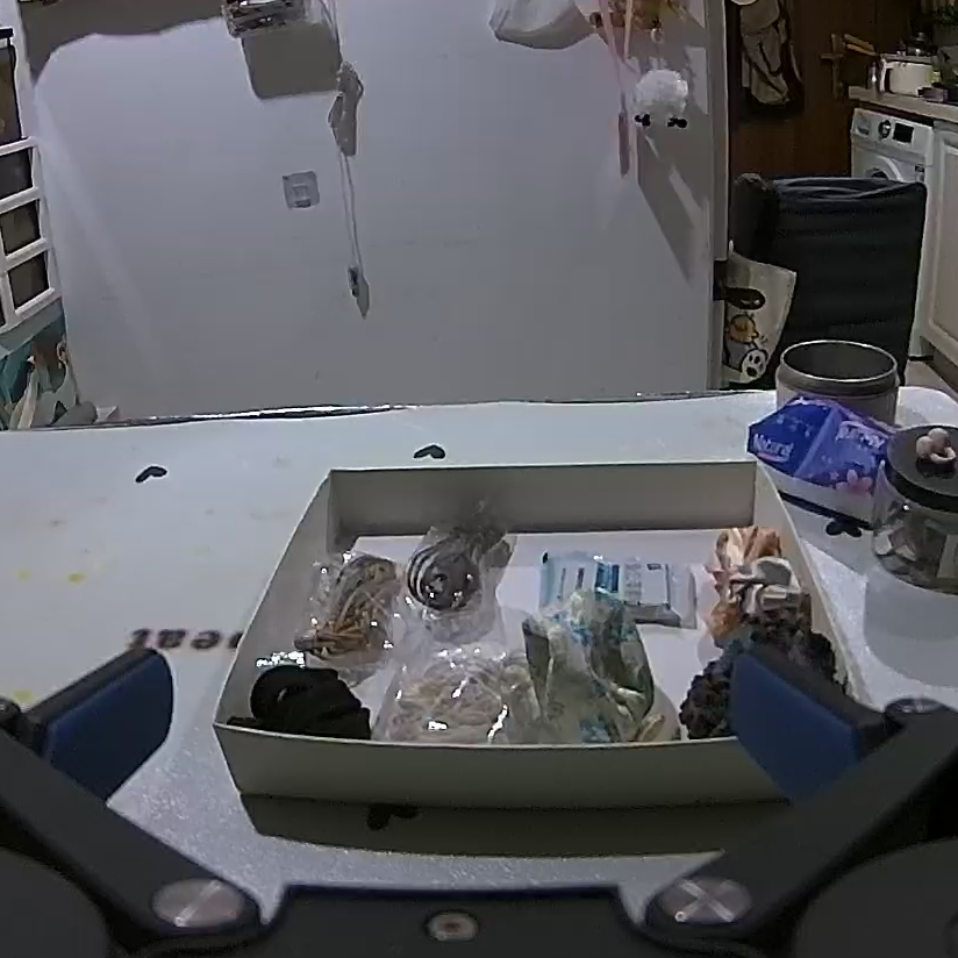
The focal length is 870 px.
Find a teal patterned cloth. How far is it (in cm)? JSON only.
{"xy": [586, 657], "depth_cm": 41.7}
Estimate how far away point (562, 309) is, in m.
1.437
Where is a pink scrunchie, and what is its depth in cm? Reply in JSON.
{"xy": [755, 576], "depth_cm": 49.8}
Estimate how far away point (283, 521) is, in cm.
68.7
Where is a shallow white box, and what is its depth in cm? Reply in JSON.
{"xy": [535, 487], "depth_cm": 63.3}
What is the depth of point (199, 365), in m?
1.511
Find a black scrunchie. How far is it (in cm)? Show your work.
Pixel: (307, 703)
Opposite edges: (251, 695), (364, 707)
Span in pixels = √((364 − 251)² + (707 − 695)²) = 114 px
Real span ≈ 6.1 cm
Distance from the camera = focal length × real span ÷ span in pixels = 870 × 6.1 ÷ 114 = 46.6 cm
